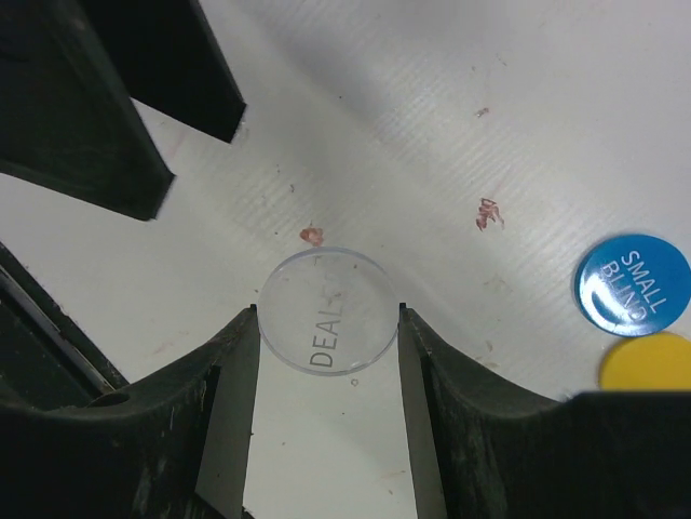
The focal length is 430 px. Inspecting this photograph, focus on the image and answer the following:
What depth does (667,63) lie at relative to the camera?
18.6 centimetres

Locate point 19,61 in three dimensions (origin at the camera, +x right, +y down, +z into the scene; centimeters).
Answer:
(-5.8, -3.5, 7.3)

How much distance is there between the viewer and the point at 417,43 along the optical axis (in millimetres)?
206

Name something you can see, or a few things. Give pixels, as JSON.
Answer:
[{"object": "dealer disc", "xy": [329, 324]}]

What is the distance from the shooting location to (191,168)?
0.787 feet

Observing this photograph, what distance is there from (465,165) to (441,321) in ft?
0.27

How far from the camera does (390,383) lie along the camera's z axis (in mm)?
237

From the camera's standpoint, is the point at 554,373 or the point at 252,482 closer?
the point at 554,373

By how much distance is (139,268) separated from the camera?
0.845ft

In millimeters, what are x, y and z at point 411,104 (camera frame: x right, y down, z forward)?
(32, -78, 211)

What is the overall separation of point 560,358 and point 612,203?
0.08 m

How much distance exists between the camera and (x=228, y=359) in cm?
9.8

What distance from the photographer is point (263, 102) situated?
22.5 cm

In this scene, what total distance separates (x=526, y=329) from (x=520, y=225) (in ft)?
0.18

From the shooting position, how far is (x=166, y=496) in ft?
0.22

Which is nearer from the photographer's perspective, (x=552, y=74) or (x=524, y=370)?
(x=552, y=74)

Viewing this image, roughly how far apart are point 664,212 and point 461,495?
19.2 centimetres

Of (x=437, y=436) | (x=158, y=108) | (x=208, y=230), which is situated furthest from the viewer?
(x=208, y=230)
